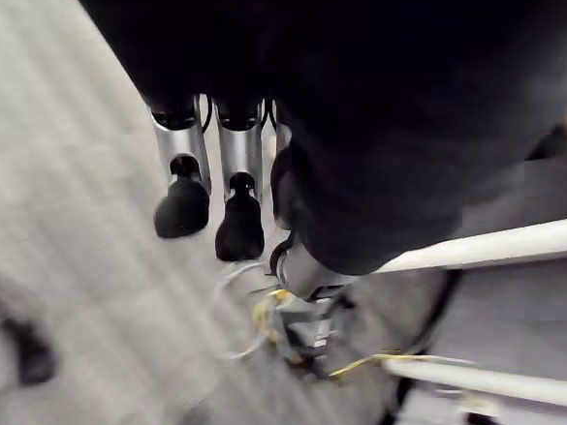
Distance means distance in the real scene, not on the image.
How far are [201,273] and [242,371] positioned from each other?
277 mm

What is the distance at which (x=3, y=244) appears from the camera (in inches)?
21.34

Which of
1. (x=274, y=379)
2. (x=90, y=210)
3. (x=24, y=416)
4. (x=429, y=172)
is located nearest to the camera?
(x=429, y=172)

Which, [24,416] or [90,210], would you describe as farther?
[90,210]

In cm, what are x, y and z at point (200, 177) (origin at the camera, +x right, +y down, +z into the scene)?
(-3.4, -1.4, 11.8)

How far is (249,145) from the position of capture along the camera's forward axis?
124 mm

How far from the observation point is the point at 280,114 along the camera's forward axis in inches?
2.66

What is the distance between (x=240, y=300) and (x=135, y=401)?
308 millimetres

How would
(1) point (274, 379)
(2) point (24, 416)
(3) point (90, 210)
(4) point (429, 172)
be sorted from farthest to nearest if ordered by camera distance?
(1) point (274, 379) > (3) point (90, 210) > (2) point (24, 416) > (4) point (429, 172)

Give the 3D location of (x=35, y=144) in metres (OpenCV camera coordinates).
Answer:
(-0.509, -0.139, 0.606)

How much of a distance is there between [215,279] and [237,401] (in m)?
0.309

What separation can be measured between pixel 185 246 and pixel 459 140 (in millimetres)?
735

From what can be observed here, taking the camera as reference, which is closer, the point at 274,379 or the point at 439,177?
the point at 439,177

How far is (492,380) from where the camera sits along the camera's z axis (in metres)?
0.758

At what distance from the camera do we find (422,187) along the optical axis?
0.066 metres

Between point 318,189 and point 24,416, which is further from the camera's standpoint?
point 24,416

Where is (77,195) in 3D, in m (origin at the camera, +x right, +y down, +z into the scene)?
(-0.437, -0.036, 0.624)

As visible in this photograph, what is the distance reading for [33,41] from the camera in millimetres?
644

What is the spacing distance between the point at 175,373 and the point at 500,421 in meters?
0.840

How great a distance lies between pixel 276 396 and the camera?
2.577ft

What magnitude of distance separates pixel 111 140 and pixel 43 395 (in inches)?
20.60

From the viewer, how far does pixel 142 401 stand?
1.989 feet

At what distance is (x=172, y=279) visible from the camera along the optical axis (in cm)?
69.3
